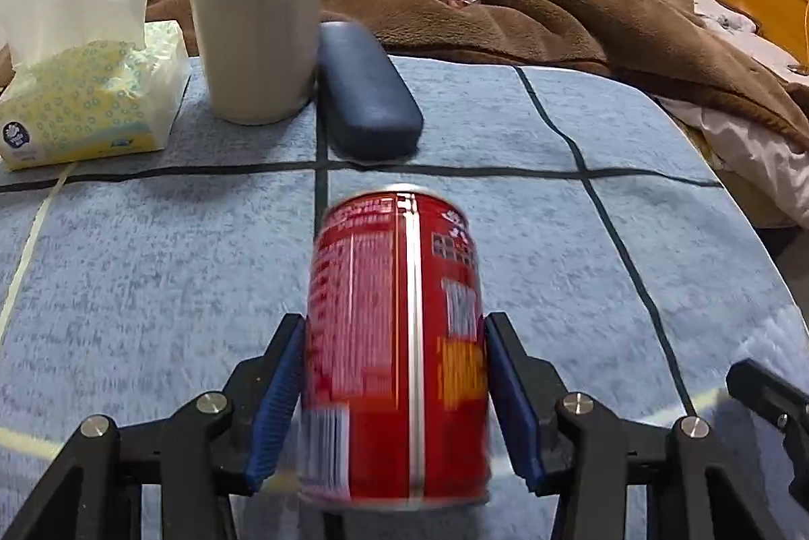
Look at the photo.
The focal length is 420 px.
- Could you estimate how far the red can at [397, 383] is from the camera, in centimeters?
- Approx. 8.2 centimeters
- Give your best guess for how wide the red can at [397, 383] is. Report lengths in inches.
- Approx. 1.7 inches
